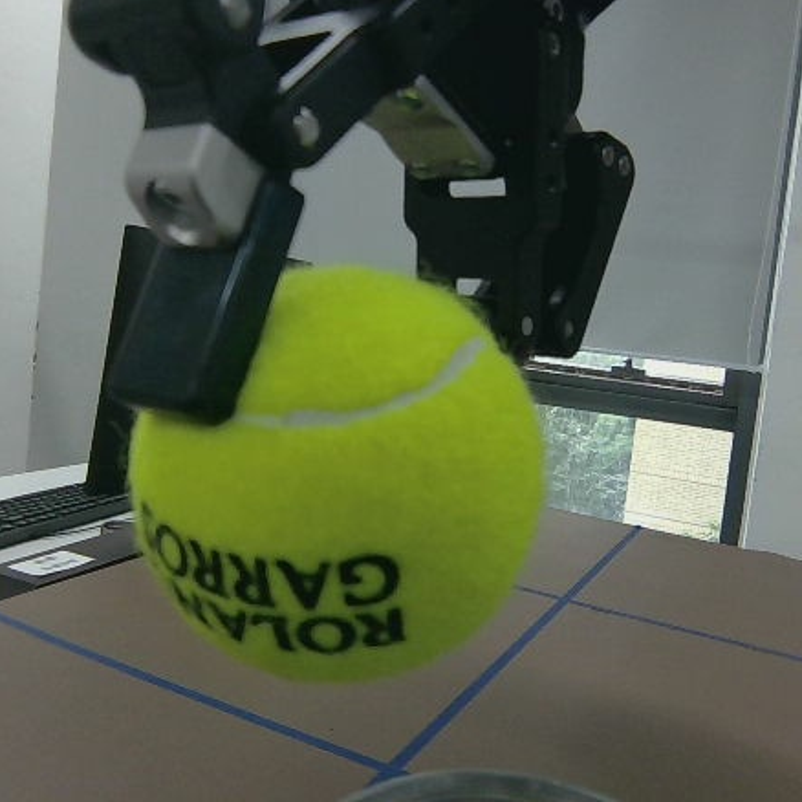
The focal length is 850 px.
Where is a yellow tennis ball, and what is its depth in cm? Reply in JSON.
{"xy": [337, 531], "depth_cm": 11.4}
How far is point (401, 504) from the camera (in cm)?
11.6
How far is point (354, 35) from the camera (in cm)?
13.4
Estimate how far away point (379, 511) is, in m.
0.115
